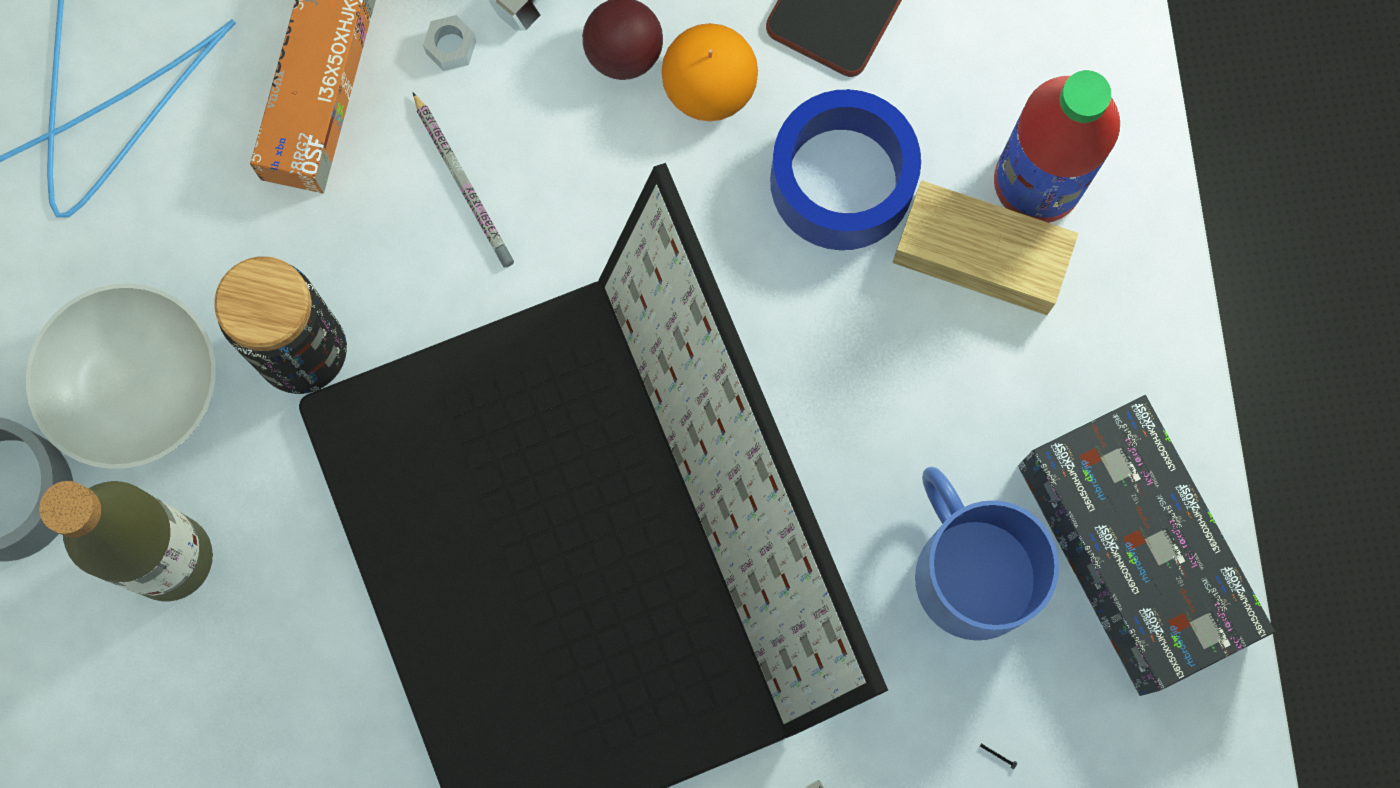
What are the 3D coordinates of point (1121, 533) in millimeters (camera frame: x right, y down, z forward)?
(274, 91, 1318)

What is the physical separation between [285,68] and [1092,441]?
0.606 metres

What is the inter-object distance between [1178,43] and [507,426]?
3.538 feet

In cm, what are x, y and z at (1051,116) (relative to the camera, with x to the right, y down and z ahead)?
(22.2, -17.6, 128.4)

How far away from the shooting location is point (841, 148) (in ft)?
4.708

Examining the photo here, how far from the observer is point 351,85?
1.437 m

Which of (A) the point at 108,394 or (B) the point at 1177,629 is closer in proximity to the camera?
(B) the point at 1177,629

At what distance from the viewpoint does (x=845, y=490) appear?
138.6cm

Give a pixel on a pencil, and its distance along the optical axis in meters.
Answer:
(463,183), 1.420 meters

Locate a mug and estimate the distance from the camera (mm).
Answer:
[983,564], 1372 mm

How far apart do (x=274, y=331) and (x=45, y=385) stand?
0.702 feet

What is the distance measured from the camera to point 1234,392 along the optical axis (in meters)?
2.078

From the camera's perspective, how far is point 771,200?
4.682 ft

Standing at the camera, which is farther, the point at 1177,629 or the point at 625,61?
the point at 625,61

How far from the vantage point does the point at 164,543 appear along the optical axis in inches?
49.22

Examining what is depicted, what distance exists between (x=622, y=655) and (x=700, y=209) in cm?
31.7

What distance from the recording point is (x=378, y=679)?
1358mm

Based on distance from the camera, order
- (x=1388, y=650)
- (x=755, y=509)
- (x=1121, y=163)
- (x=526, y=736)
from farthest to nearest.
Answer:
(x=1388, y=650), (x=1121, y=163), (x=526, y=736), (x=755, y=509)

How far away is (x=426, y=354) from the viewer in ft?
4.563
